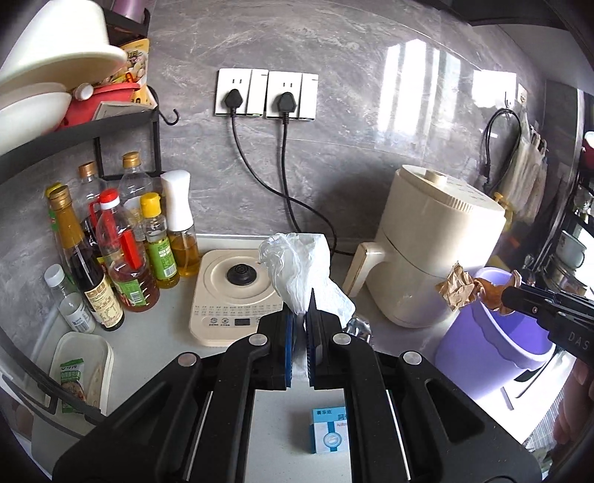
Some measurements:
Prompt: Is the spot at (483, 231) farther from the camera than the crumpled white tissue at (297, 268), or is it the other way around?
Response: The spot at (483, 231).

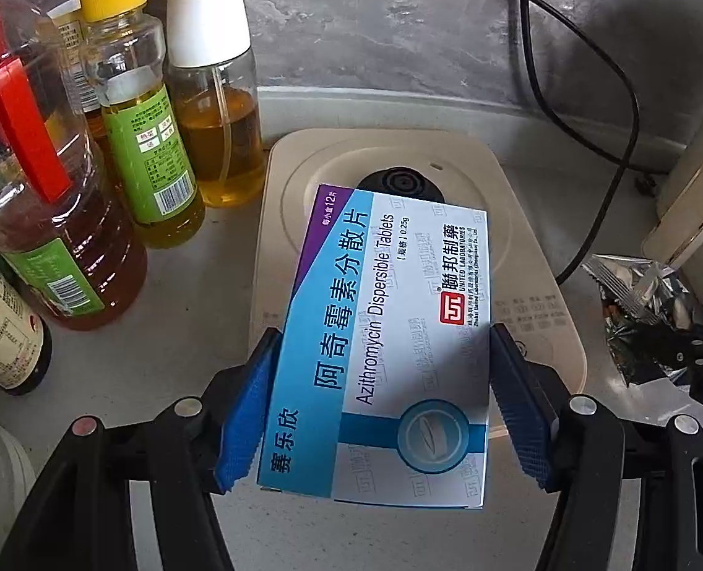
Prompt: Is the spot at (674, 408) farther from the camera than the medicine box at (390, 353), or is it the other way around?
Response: The spot at (674, 408).

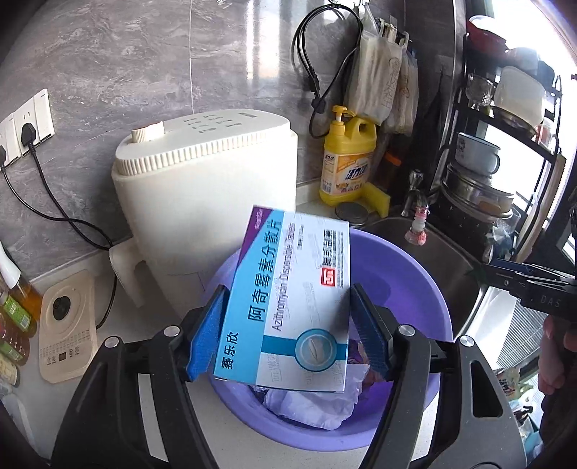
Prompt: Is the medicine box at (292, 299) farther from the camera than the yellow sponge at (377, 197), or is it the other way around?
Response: The yellow sponge.

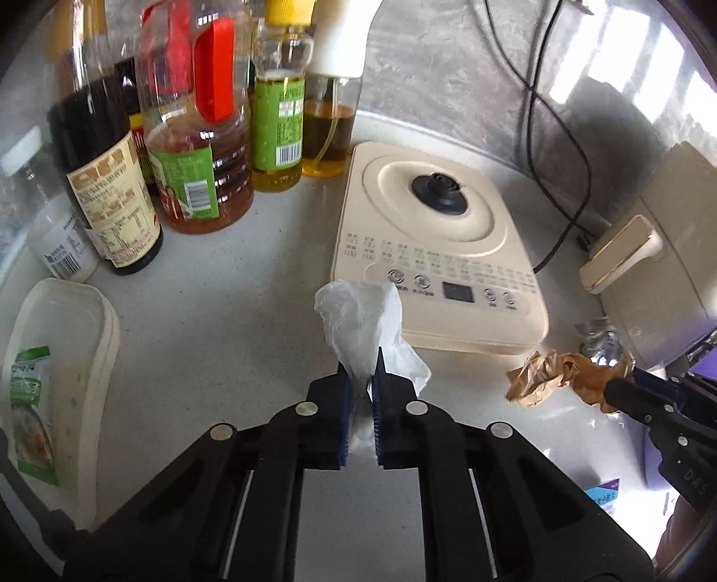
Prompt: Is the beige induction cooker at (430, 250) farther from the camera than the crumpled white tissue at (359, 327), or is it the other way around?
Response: The beige induction cooker.

